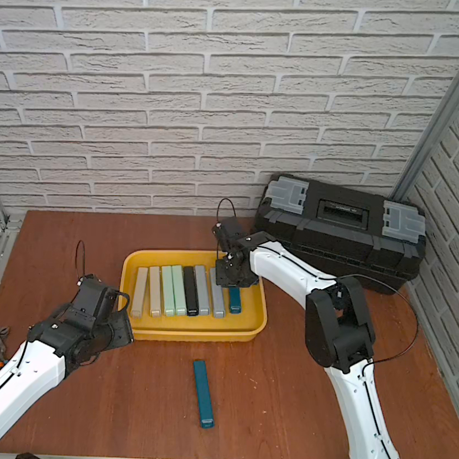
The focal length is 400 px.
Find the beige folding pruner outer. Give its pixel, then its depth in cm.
(141, 277), 105.7 cm
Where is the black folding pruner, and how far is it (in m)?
(188, 275), 1.062 m
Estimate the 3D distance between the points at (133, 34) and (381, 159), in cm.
73.5
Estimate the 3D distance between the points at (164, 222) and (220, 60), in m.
0.486
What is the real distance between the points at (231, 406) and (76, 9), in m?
0.894
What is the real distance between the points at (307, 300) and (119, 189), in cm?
73.2
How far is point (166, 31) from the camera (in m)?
0.852
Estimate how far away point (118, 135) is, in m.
1.057
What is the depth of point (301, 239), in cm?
100.0
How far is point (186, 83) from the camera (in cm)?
94.5
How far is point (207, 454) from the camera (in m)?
0.816
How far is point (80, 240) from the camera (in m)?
1.185
